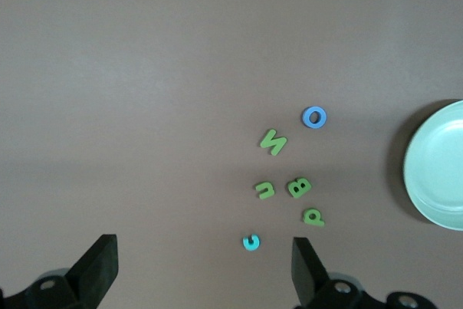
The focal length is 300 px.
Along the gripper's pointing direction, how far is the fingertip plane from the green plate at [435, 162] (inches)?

around 11.5 in

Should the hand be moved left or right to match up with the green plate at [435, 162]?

right

